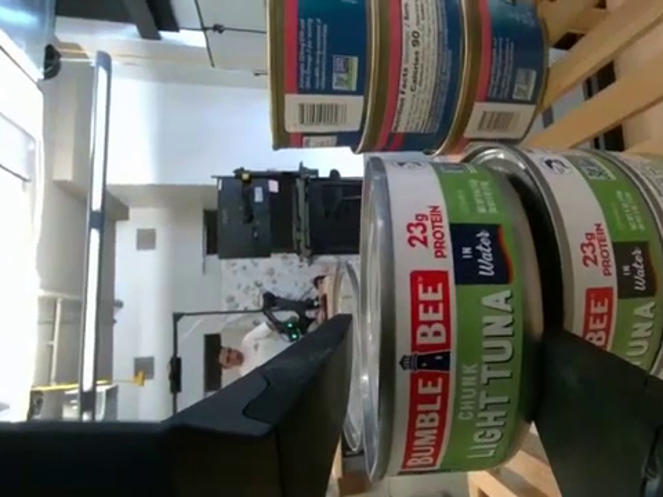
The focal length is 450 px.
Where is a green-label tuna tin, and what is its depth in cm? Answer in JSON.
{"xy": [449, 296], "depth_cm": 8.6}
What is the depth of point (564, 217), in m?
0.106
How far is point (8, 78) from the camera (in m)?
3.187
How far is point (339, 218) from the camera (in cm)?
313.4
